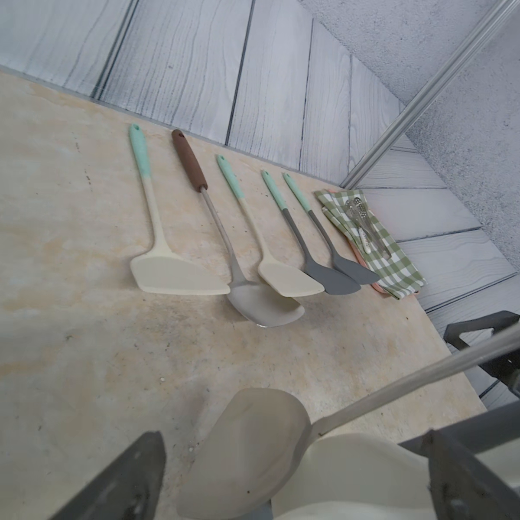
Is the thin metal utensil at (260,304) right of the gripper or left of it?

In this image, the thin metal utensil at (260,304) sits on the gripper's left.

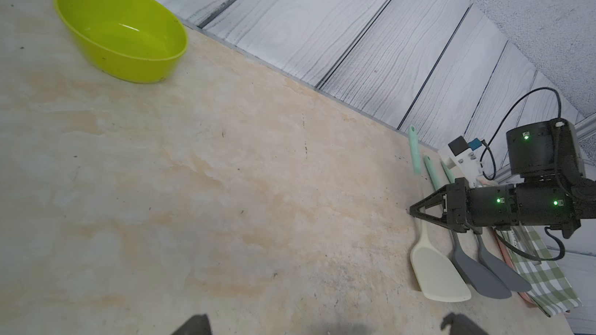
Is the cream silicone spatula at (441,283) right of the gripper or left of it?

In this image, the cream silicone spatula at (441,283) sits on the gripper's right.

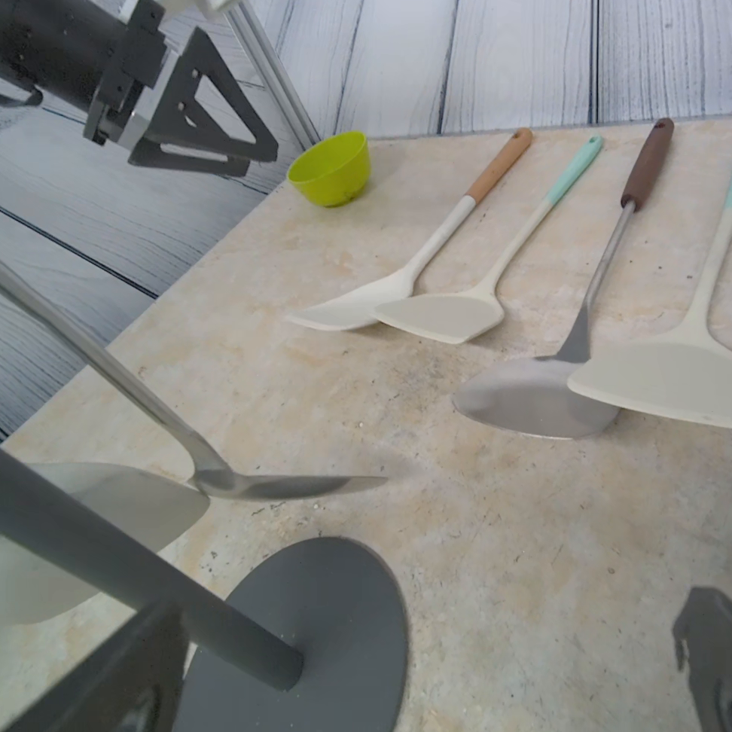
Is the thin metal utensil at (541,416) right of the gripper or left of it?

In this image, the thin metal utensil at (541,416) sits on the gripper's right.

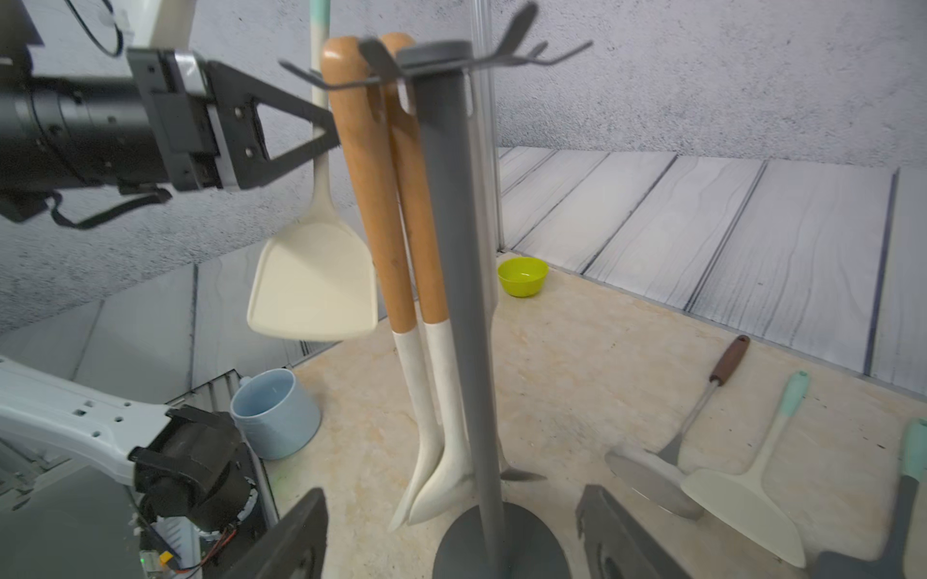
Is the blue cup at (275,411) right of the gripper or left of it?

In this image, the blue cup at (275,411) sits on the gripper's left.

